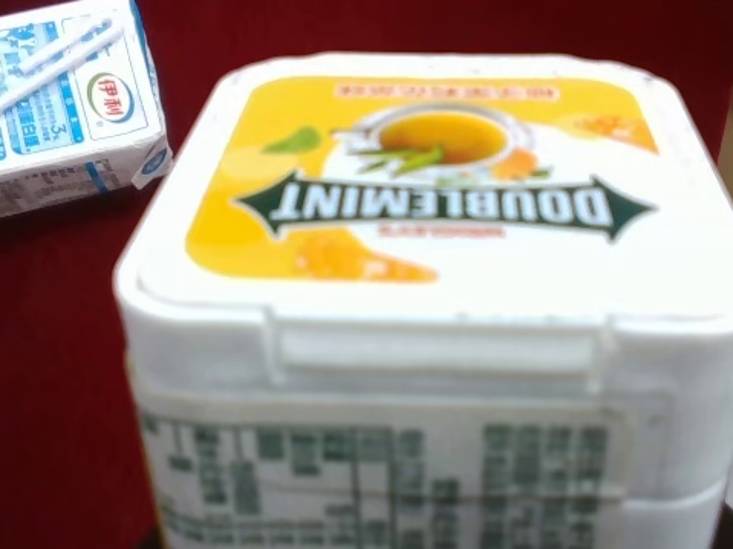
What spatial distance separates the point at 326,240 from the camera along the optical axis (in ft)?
0.226

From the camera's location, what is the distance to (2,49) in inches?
13.99

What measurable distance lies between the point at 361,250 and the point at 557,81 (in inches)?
1.47

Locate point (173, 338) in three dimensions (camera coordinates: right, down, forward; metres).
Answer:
(-0.013, 0.004, 0.063)

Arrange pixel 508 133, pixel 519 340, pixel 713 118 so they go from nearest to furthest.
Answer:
pixel 519 340 → pixel 508 133 → pixel 713 118

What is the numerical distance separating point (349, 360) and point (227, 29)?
1.221ft

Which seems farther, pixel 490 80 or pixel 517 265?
pixel 490 80

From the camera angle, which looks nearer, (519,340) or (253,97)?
(519,340)

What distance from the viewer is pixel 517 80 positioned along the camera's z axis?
9.5cm

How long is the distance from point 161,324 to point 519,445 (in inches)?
1.02

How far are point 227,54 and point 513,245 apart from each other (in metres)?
0.360

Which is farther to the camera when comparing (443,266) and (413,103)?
(413,103)

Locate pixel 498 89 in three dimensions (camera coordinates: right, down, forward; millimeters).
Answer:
(13, -18, 93)

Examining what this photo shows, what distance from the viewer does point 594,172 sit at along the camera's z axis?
0.255 feet

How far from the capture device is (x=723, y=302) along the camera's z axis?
62mm

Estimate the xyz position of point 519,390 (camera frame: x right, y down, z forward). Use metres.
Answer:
(0.010, 0.008, 0.063)

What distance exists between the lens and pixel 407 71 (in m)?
0.098

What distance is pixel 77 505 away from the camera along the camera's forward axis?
1.166 ft

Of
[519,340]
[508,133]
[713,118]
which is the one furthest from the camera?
[713,118]

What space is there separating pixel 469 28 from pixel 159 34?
0.443 ft

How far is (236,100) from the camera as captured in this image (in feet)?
0.300

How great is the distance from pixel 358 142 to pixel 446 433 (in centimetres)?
3.0

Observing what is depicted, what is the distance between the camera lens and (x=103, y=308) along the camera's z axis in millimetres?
375
